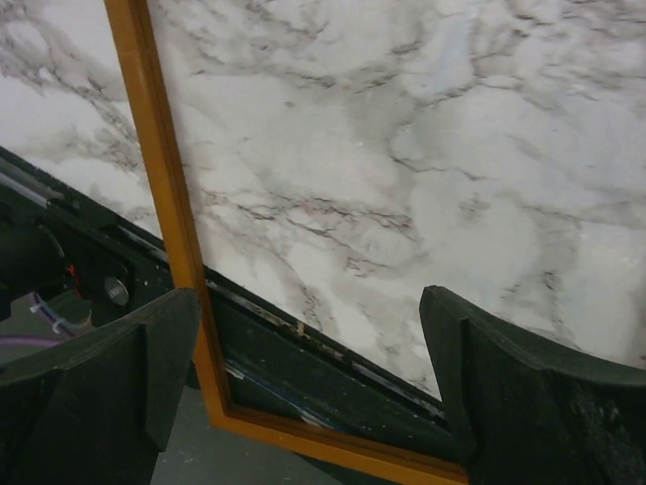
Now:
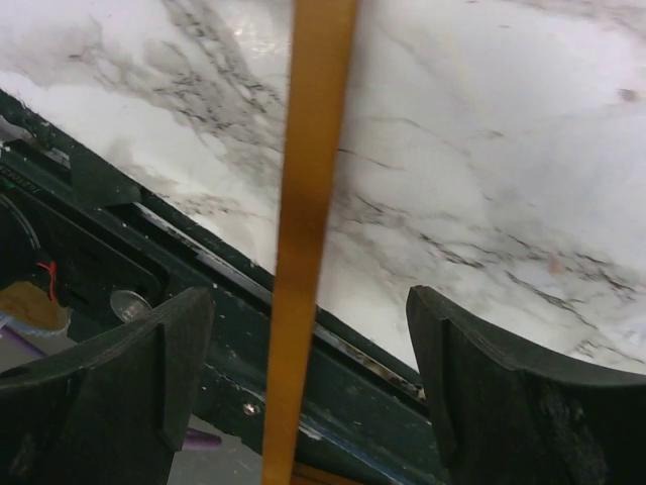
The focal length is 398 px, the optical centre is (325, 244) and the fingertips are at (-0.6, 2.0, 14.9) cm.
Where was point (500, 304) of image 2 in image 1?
[294, 242]
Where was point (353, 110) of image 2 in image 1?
[184, 142]
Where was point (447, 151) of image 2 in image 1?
[230, 153]
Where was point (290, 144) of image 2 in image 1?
[146, 165]
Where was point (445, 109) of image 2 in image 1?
[220, 132]
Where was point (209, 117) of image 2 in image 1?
[127, 162]
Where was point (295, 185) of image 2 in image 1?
[155, 188]
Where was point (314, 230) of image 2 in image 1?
[171, 213]
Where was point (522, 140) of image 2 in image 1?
[257, 139]
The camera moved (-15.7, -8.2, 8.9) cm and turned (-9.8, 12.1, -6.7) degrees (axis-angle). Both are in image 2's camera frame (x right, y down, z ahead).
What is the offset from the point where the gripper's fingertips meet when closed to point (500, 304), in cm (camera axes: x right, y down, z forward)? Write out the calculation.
In image 1: (294, 242)
Lens distortion: small
Without the rotation = (294, 242) rotated by (9.8, -12.1, 6.7) degrees = (210, 163)
Shift in x = 210 − 500 = -290 px
Pixels from centre = 210 − 325 = -115 px
Depth = (focal length × move right − pixels from centre × move ahead) / shift = (398 × (-15.7) − (-115) × 8.9) / (-290) = (-6248.6 − (-1023.5)) / (-290) = -5225.1 / (-290) = 18.0 cm
Right of the camera = (x − centre x) × depth / focal length = (500 − 325) × 18.0 / 398 = 7.9 cm
Down from the camera = (y − centre y) × depth / focal length = (304 − 244) × 18.0 / 398 = 2.7 cm
From the fingertips = (right, down, depth) − fingertips = (7.9, 2.7, 18.0) − (-0.6, 2.0, 14.9) = (8.5, 0.7, 3.1) cm
Would closing now pinch that exact spot? no
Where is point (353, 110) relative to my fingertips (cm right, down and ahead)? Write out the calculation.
In image 1: (184, 142)
Lens distortion: small
Without the rotation = (184, 142) rotated by (9.8, -12.1, 6.7) degrees = (86, 25)
Shift in x = 86 − 353 = -267 px
Pixels from centre = 86 − 325 = -239 px
Depth = (focal length × move right − pixels from centre × move ahead) / shift = (398 × (-15.7) − (-239) × 8.9) / (-267) = (-6248.6 − (-2127.1)) / (-267) = -4121.5 / (-267) = 15.4 cm
Right of the camera = (x − centre x) × depth / focal length = (353 − 325) × 15.4 / 398 = 1.1 cm
Down from the camera = (y − centre y) × depth / focal length = (110 − 244) × 15.4 / 398 = -5.2 cm
From the fingertips = (right, down, depth) − fingertips = (1.1, -5.2, 15.4) − (-0.6, 2.0, 14.9) = (1.7, -7.2, 0.5) cm
Would closing now pinch that exact spot? no
